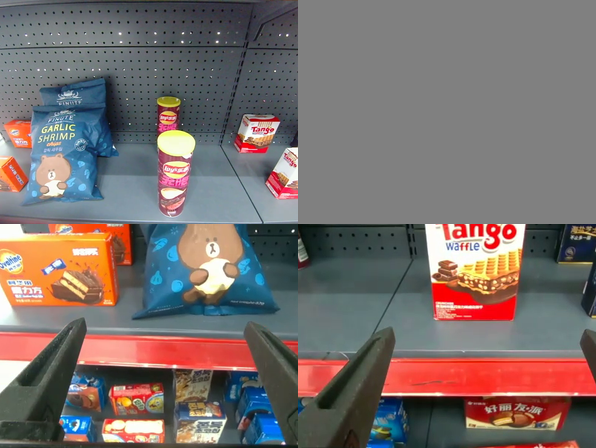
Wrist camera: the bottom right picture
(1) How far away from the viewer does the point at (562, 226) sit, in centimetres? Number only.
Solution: 39.8
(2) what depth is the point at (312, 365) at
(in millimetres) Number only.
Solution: 262
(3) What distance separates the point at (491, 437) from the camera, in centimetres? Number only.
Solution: 58.5
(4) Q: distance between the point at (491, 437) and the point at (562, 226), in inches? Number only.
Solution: 19.1
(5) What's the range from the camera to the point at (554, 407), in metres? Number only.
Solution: 0.539
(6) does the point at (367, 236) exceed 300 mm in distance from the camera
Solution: Yes.
